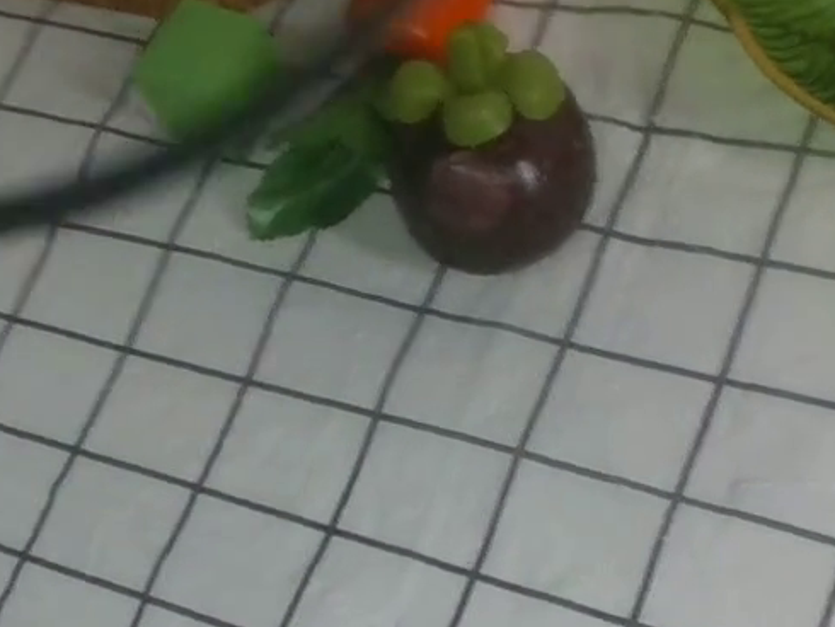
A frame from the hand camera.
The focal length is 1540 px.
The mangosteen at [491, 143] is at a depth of 445 millimetres.
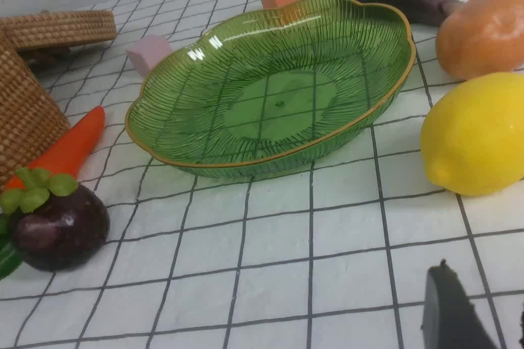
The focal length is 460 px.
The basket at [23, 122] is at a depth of 427 millimetres.
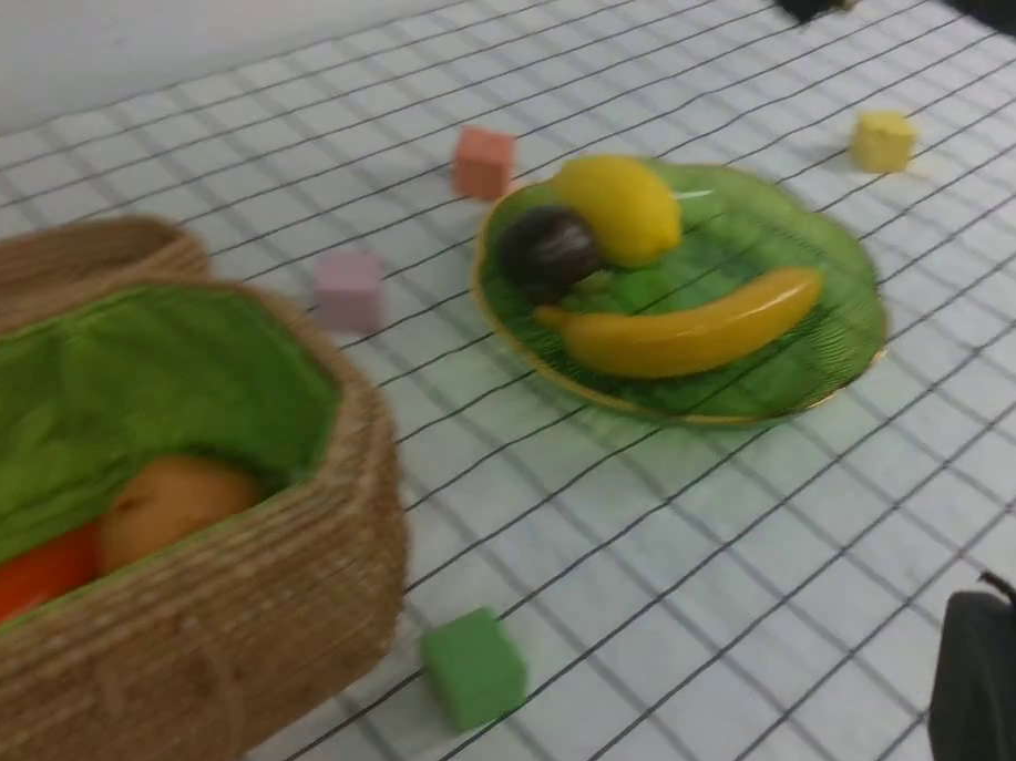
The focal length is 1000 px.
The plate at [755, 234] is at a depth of 680 millimetres.
